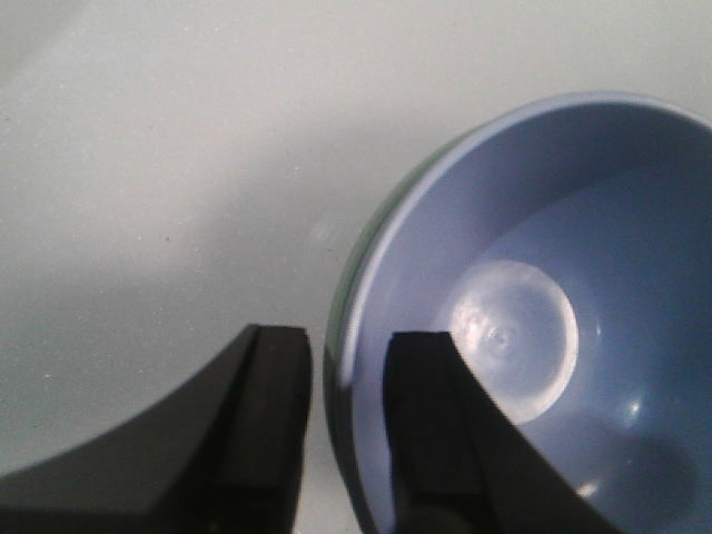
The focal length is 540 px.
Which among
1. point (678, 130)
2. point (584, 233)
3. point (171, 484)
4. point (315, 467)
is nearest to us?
point (171, 484)

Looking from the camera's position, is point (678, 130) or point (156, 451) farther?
point (678, 130)

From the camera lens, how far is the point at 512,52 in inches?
7.95

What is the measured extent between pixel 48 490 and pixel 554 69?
7.95 inches

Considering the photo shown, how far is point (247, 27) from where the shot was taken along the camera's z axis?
185 millimetres

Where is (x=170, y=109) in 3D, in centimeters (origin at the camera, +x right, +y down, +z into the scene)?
(-6.1, -4.4, 18.1)

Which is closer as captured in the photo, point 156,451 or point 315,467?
point 156,451

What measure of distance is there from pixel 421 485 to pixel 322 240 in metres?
0.124

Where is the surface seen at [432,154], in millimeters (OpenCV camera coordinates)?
(27, -32, 195)

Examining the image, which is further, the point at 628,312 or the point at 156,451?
the point at 628,312

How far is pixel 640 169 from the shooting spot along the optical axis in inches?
5.97

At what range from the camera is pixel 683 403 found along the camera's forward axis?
16.6 cm

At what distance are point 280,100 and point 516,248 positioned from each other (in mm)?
93

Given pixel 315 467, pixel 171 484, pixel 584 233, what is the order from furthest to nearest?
pixel 315 467
pixel 584 233
pixel 171 484

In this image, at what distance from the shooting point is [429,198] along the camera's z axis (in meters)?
0.137

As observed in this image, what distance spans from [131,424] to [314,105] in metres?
0.135

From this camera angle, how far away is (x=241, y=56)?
18.5 centimetres

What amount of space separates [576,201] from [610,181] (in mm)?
11

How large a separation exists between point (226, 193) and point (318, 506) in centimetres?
11.2

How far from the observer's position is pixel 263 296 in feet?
0.609

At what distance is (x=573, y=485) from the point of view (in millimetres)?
166

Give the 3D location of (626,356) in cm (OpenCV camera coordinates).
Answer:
(8.6, 3.6, 17.6)

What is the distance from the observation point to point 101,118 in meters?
0.177
